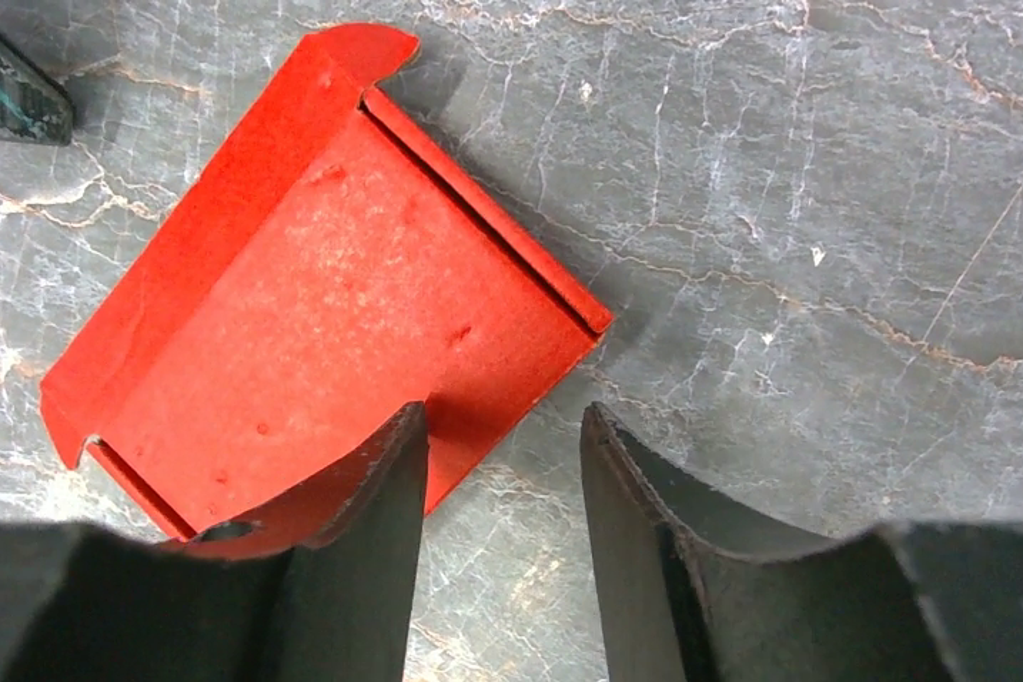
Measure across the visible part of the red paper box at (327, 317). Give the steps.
Real span ~ 10.2 cm
Edges: (178, 204), (494, 444)
Span in the image = sqrt((494 - 178)**2 + (444 - 204)**2) = 397 px
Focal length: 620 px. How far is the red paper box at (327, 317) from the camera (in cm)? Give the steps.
Distance = focal length * real span / span in the image = 620 * 10.2 / 397 = 15.9 cm
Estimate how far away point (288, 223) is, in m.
0.153
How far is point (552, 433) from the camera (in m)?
0.174
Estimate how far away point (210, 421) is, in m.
0.165
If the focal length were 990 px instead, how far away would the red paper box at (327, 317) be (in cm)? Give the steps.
Distance = focal length * real span / span in the image = 990 * 10.2 / 397 = 25.4 cm
